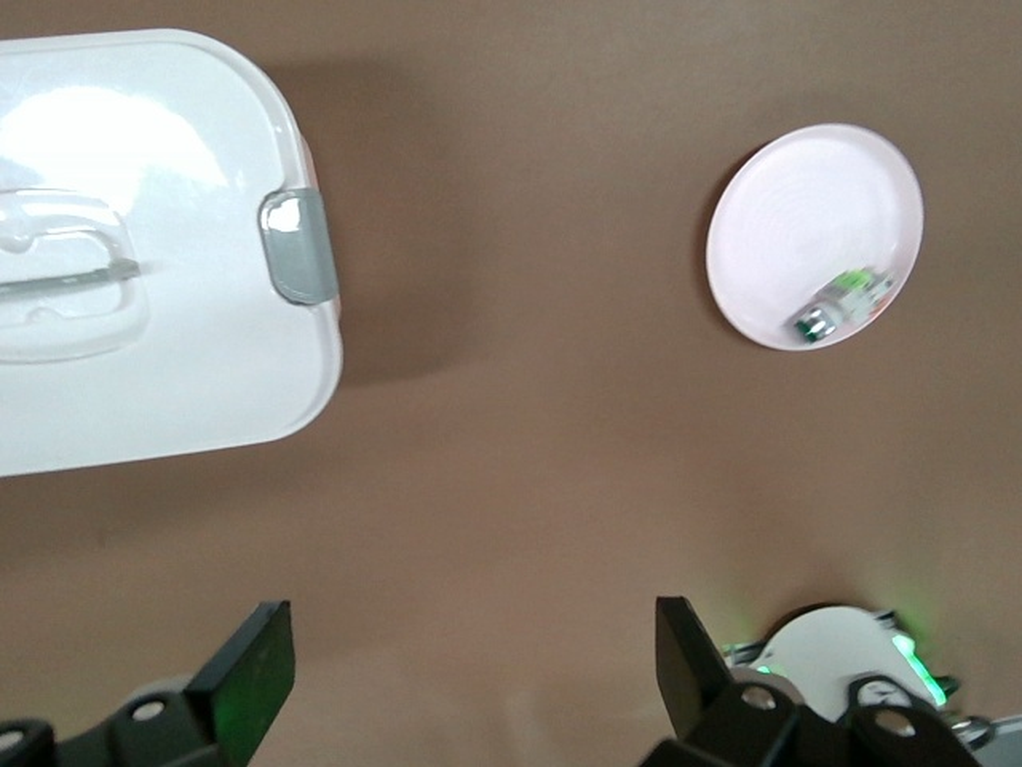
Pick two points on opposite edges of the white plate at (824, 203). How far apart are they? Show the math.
Real span ≈ 18.2 cm
Edges: (708, 237), (920, 237)
Apparent span = 920 - 708 = 212 px
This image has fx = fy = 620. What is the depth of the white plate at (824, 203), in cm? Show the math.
Distance from the camera = focal length · real span / apparent span = 620 · 18.2 / 212 = 53.2 cm
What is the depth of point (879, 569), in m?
0.649
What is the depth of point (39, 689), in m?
0.636
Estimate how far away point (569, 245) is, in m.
0.523
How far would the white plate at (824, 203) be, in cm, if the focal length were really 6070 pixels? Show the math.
Distance from the camera = focal length · real span / apparent span = 6070 · 18.2 / 212 = 521.1 cm
